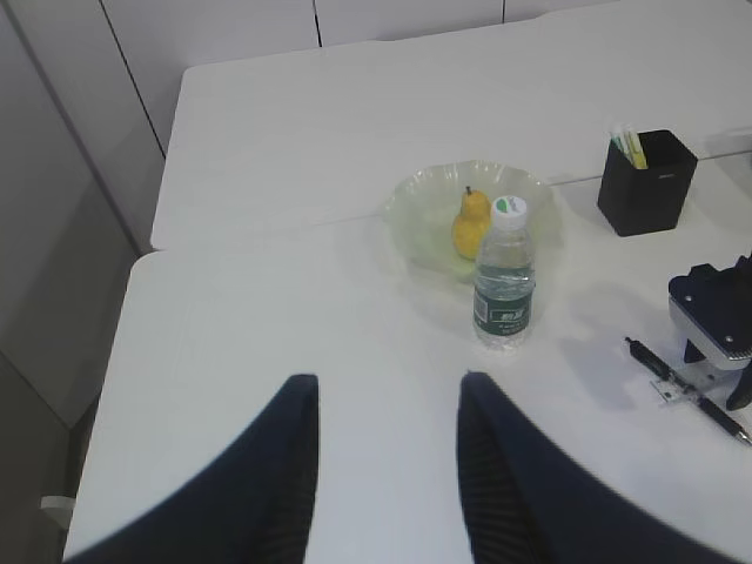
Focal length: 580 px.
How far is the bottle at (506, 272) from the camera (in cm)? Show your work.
Actual span ~ 5.5 cm
Opposite edges: (476, 271), (534, 274)
Span in pixels = sqrt((534 - 476)**2 + (274 - 271)**2) = 58 px
Depth = focal length * actual span / span in pixels = 580 * 5.5 / 58 = 55.0 cm
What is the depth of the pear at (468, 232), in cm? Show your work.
Actual span ~ 8.1 cm
Opposite edges: (460, 255), (482, 193)
Span in pixels = sqrt((482 - 460)**2 + (255 - 193)**2) = 66 px
Depth = focal length * actual span / span in pixels = 580 * 8.1 / 66 = 71.2 cm
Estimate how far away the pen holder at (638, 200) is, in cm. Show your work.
Actual span ~ 12.9 cm
Opposite edges: (635, 234), (658, 131)
Span in pixels = sqrt((658 - 635)**2 + (234 - 131)**2) = 106 px
Depth = focal length * actual span / span in pixels = 580 * 12.9 / 106 = 70.6 cm
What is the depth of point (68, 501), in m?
1.208
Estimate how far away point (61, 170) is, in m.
1.255
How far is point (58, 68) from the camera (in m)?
1.202
